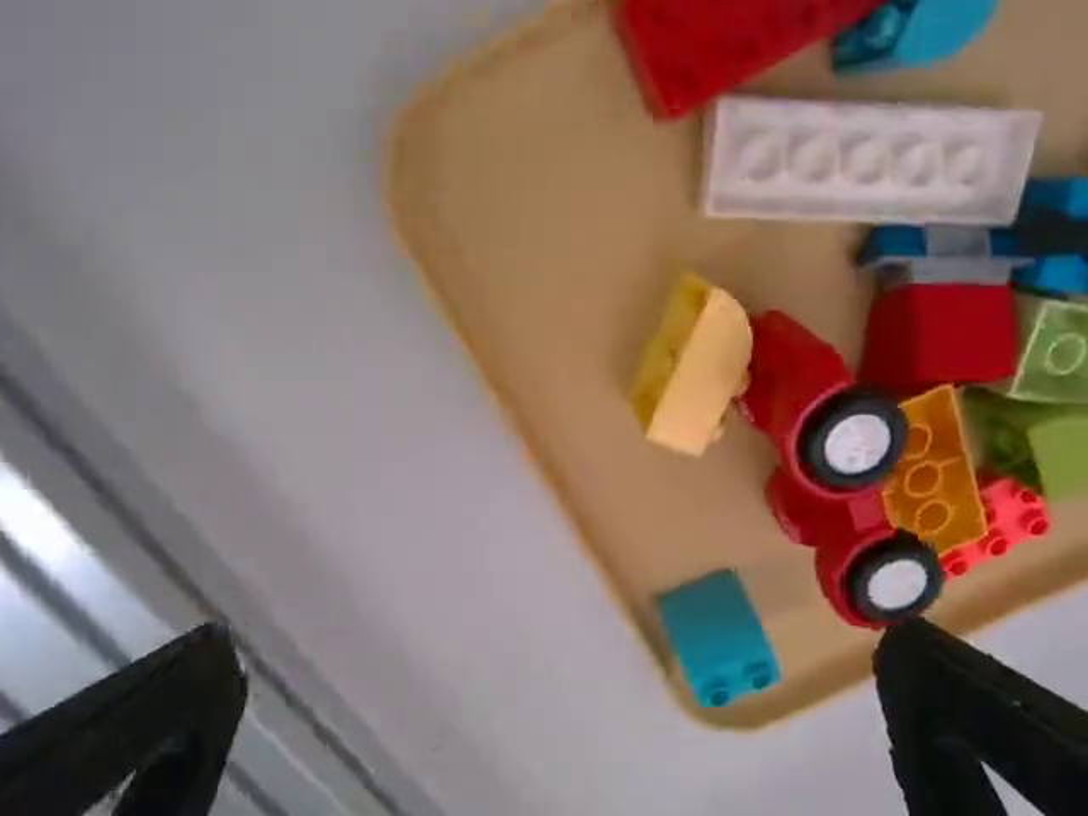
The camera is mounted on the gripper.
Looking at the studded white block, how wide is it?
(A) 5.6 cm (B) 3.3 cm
B
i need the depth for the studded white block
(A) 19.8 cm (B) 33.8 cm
A
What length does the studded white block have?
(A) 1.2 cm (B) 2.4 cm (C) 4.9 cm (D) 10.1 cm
D
